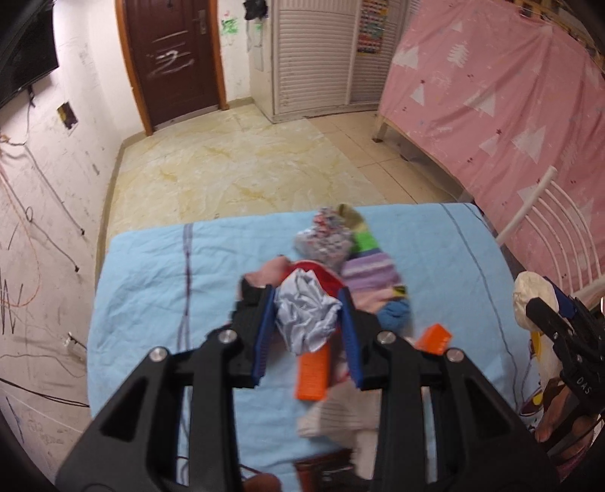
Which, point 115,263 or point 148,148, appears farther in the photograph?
point 148,148

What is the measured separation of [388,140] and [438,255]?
1.81 m

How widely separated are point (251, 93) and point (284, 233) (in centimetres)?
235.6

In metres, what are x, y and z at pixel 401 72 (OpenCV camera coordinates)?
(0.653, -1.143, 1.200)

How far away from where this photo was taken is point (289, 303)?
99 mm

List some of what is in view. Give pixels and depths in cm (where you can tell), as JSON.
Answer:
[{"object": "pink curtain", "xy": [491, 94]}, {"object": "blue-sheeted table", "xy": [151, 287], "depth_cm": 22.0}, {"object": "orange plastic tray", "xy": [313, 372], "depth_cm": 16.8}, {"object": "white chair", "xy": [548, 226]}]

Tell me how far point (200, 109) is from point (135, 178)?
1025mm

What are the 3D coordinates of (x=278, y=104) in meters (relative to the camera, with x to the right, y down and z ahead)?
(-0.228, -1.124, 1.713)

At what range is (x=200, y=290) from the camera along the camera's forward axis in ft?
0.74

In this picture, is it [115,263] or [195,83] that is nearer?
[115,263]

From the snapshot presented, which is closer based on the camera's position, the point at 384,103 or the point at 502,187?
the point at 502,187

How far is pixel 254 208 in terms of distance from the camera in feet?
4.23

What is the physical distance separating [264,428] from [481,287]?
303 mm

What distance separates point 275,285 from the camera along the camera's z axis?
18.9 cm

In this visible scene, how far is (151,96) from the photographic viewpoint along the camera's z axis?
5.034 ft

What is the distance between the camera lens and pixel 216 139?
1.70m

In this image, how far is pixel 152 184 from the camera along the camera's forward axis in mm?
1385

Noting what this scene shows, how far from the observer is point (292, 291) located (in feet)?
0.34
